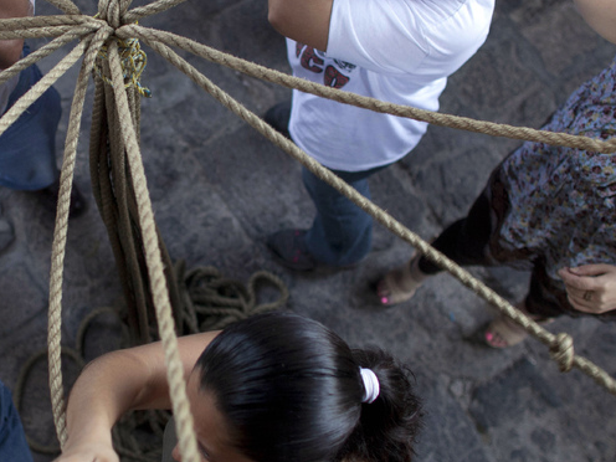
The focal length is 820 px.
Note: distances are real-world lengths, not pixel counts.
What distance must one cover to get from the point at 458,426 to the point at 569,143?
1558 mm

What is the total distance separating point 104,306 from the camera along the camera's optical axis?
2624 mm

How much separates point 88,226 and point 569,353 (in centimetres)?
181

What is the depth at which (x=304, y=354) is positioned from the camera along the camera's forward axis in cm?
126

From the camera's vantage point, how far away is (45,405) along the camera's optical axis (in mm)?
2464

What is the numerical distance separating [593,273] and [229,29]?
5.51ft

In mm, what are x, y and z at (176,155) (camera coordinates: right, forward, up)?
(-475, 2886, 270)

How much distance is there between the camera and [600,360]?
2867 mm

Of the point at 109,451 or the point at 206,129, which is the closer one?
the point at 109,451

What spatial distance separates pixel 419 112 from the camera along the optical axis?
132 cm

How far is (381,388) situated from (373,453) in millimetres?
132

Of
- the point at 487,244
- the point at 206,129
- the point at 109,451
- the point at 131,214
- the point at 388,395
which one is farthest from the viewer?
the point at 206,129

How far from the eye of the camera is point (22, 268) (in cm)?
262

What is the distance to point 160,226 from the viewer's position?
2.78m

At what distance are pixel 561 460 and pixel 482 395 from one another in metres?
0.29

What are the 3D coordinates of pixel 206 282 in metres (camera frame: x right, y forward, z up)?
(-0.34, 2.64, -0.17)

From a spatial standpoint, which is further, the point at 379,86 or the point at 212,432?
the point at 379,86

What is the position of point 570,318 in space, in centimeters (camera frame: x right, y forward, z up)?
(84, 287, -28)

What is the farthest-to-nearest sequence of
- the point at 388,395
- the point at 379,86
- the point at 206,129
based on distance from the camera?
1. the point at 206,129
2. the point at 379,86
3. the point at 388,395

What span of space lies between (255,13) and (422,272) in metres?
1.23

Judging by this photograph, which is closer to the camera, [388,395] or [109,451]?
[109,451]

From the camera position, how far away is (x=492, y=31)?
3339mm

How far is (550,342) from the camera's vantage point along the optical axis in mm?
1342
